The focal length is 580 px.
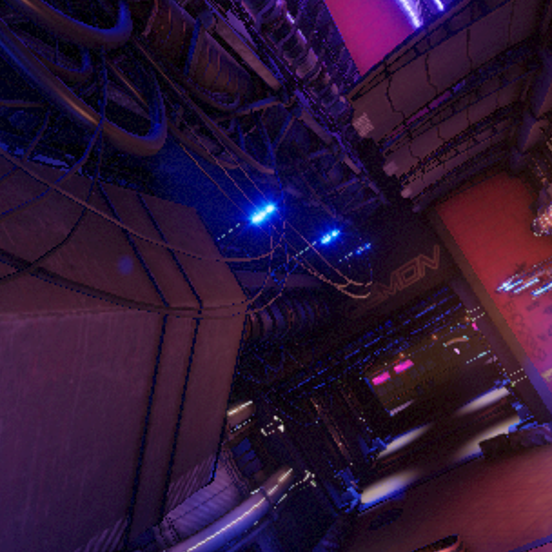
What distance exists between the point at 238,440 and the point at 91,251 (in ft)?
82.4

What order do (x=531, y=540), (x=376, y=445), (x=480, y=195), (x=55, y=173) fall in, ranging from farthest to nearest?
1. (x=376, y=445)
2. (x=480, y=195)
3. (x=531, y=540)
4. (x=55, y=173)

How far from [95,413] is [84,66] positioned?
498cm

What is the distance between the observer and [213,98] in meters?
9.86

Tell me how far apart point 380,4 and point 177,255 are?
916 inches

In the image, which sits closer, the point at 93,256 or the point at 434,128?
the point at 93,256

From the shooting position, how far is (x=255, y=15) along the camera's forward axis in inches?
674

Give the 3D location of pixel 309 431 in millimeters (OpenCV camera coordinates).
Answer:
(2112, 10182, 36642)

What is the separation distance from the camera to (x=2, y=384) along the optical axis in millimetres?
6707

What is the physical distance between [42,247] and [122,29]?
304 cm

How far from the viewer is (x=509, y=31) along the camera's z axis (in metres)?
13.5

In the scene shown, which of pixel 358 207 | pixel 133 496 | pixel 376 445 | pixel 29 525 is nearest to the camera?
pixel 29 525

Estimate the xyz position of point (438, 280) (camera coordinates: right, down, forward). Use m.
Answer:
(8.35, 0.48, 31.05)

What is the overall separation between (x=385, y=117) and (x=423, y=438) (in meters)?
35.0

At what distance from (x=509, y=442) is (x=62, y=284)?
30.8m

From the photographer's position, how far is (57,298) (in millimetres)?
7683

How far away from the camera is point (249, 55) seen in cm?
1119

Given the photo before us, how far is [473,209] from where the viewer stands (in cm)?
2902

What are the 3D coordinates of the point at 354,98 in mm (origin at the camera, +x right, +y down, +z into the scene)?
(1434, -3204, 11637)

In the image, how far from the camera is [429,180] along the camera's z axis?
23.6 meters

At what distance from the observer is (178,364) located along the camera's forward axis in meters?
11.3

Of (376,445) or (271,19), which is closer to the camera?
(271,19)

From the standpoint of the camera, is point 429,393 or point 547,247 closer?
point 547,247
